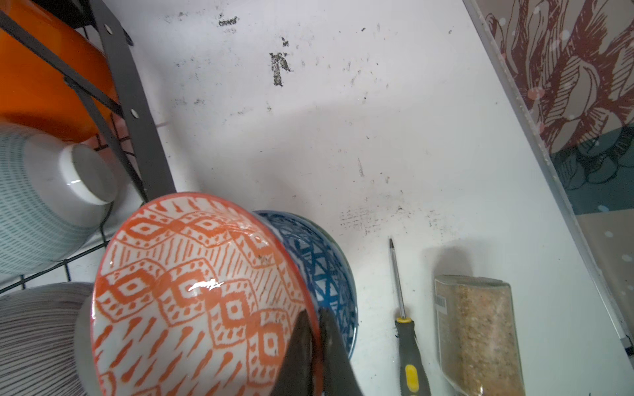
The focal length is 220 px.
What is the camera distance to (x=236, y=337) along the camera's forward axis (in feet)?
0.425

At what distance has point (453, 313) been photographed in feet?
0.655

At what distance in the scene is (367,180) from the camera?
0.850 ft

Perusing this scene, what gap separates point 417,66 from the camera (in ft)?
0.973

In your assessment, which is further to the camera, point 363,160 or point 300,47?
point 300,47

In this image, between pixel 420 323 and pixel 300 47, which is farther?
pixel 300 47

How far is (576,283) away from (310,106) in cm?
35.5

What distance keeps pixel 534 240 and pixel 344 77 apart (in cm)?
28.7

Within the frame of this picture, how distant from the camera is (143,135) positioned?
0.647 feet

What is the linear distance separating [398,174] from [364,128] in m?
0.066

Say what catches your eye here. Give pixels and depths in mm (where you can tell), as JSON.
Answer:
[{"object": "red-patterned bowl", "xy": [192, 274], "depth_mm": 129}, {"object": "blue-patterned bowl", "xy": [319, 261]}, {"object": "screwdriver", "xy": [408, 350], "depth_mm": 210}]

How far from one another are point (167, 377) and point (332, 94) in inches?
11.11

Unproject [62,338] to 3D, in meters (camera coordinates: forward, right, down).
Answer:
(0.124, -0.142, 0.075)

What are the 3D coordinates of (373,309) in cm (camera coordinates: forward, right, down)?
(23.0, 5.9, 11.1)

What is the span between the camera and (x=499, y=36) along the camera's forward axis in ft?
1.182

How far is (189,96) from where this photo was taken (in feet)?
0.883

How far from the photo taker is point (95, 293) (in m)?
0.108

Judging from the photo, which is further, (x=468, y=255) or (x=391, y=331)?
(x=468, y=255)
